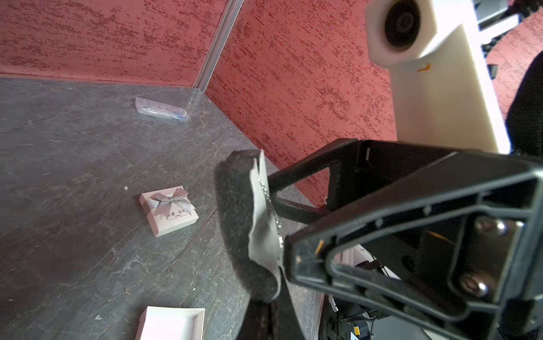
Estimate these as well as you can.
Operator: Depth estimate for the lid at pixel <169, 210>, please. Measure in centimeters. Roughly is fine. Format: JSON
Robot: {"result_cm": 33}
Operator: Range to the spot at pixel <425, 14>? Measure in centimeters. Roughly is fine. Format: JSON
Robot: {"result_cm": 8}
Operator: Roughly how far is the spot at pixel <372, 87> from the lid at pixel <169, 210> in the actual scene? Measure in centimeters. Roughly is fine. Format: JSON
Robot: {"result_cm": 61}
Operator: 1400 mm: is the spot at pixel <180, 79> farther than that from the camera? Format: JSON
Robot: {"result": false}
